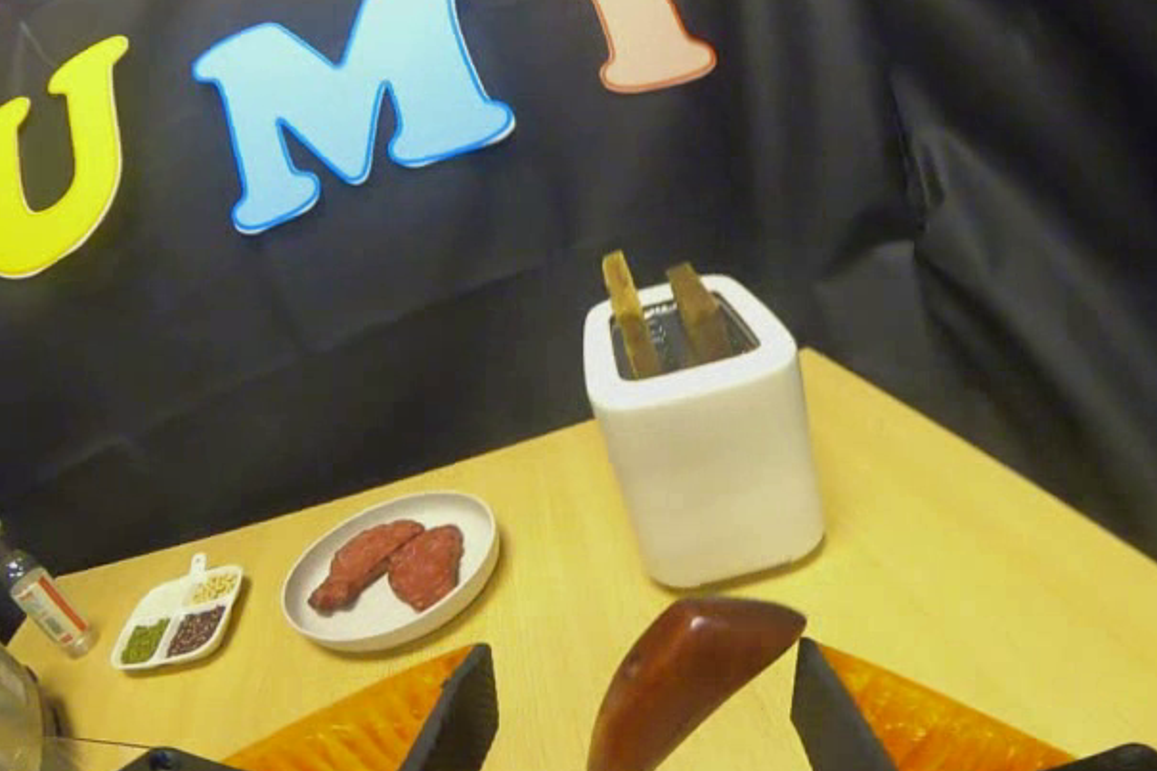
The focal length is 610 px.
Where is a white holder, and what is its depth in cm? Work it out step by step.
Location: (702, 427)
Opposite edges: (609, 455), (806, 404)
Size in the image = √((806 − 609)² + (455 − 404)²) = 203 px
Actual size ≈ 11.0 cm
Depth = focal length × actual size / size in the image = 610 × 11.0 / 203 = 33.1 cm
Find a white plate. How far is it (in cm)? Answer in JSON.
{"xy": [379, 622], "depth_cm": 40.9}
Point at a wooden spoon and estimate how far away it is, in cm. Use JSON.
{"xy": [685, 676], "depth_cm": 10.6}
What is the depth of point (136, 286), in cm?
57.3
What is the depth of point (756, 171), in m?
0.824
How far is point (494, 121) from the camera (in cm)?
68.8
